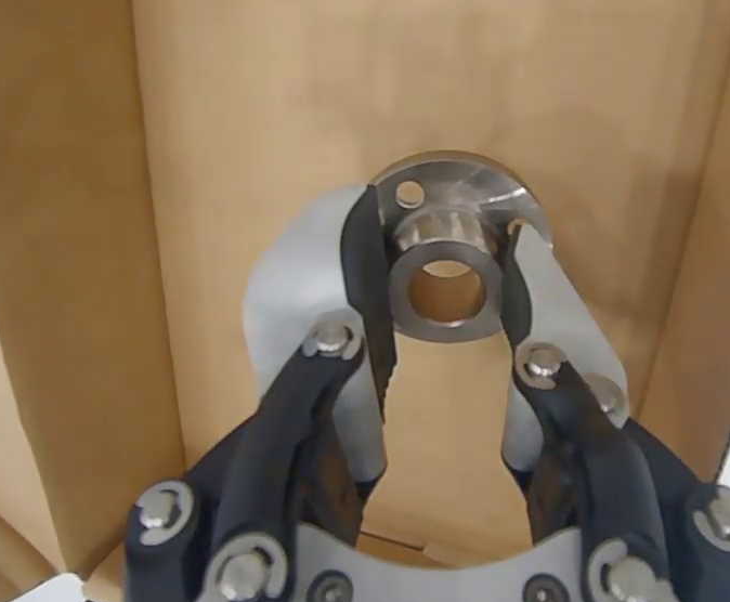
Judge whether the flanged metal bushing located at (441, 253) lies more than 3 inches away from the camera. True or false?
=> true
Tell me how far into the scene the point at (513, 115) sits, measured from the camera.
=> Depth: 5.9 inches.
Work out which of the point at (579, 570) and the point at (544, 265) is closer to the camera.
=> Going with the point at (579, 570).
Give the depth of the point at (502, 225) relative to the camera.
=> The depth is 5.3 inches.
